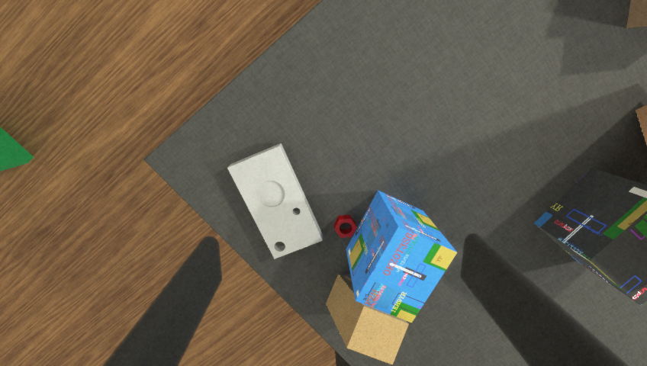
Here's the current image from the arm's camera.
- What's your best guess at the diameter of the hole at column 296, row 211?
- 0.4 in.
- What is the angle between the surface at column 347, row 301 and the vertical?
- 0 degrees.
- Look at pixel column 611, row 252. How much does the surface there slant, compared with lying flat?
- 0 degrees.
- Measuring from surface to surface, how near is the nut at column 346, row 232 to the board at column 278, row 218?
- 0.7 in.
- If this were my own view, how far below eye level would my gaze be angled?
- 73 degrees.
